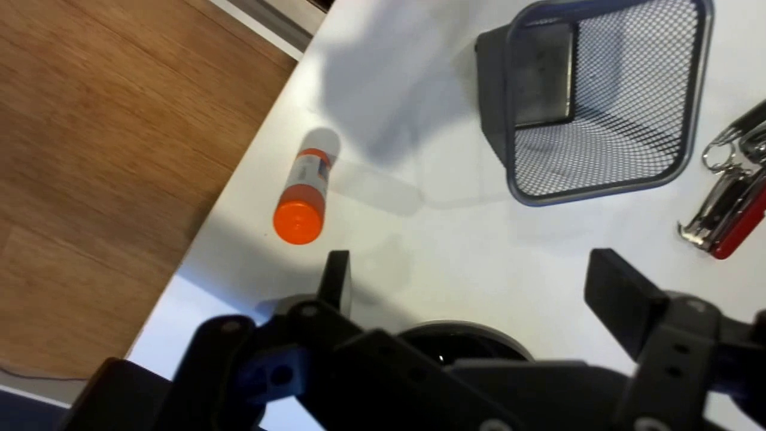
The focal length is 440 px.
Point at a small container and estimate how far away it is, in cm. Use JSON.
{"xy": [299, 214], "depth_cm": 23.1}
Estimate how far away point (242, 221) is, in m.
0.34
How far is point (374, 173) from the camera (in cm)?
33.5
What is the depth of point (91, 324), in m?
1.23
